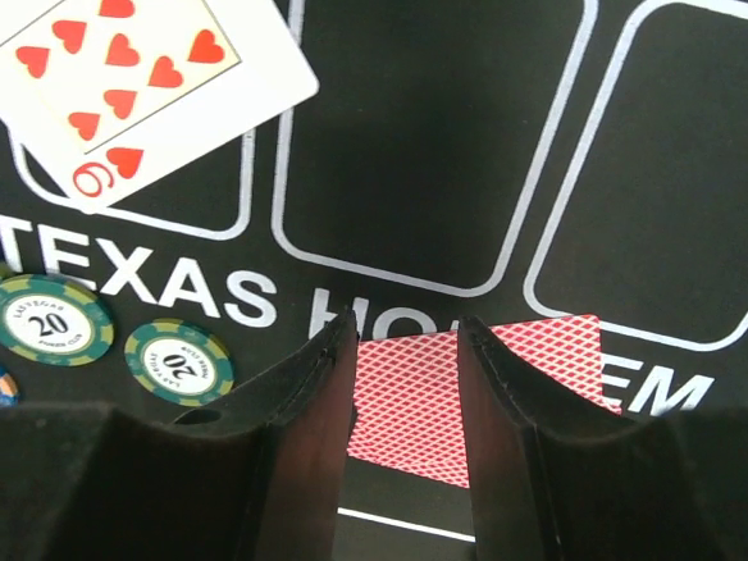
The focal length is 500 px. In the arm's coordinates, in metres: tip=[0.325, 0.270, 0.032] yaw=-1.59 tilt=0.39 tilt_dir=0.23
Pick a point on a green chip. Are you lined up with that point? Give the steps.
Green chip: pixel (55, 323)
Spot straight below the gripper: (410, 300)
Gap right in the picture ~ -0.123 m
Gap up in the picture ~ -0.012 m
Picture right, in the arm's axes = (cos(yaw), sin(yaw)) = (cos(-1.59), sin(-1.59)) = (-0.019, -1.000)
Picture up, in the arm's axes = (-sin(yaw), cos(yaw)) = (1.000, -0.019)
Move = gap right * picture right + gap up * picture up = -0.123 * (-0.019, -1.000) + (-0.012) * (1.000, -0.019) = (-0.010, 0.123) m
Goal = tip + move = (0.325, 0.270) + (-0.010, 0.123) = (0.315, 0.393) m
Distance to move = sqrt((-0.010)**2 + 0.123**2) = 0.123 m
Lined up (within 0.02 m)? 0.123 >= 0.02, so no
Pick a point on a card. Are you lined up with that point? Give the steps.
Card: pixel (146, 54)
Spot straight below the gripper: (410, 300)
Gap right in the picture ~ -0.068 m
Gap up in the picture ~ 0.074 m
Picture right, in the arm's axes = (cos(yaw), sin(yaw)) = (cos(-1.59), sin(-1.59)) = (-0.019, -1.000)
Picture up, in the arm's axes = (-sin(yaw), cos(yaw)) = (1.000, -0.019)
Move = gap right * picture right + gap up * picture up = -0.068 * (-0.019, -1.000) + 0.074 * (1.000, -0.019) = (0.075, 0.067) m
Goal = tip + move = (0.325, 0.270) + (0.075, 0.067) = (0.400, 0.337) m
Distance to move = sqrt(0.075**2 + 0.067**2) = 0.101 m
Lined up (within 0.02 m)? 0.101 >= 0.02, so no
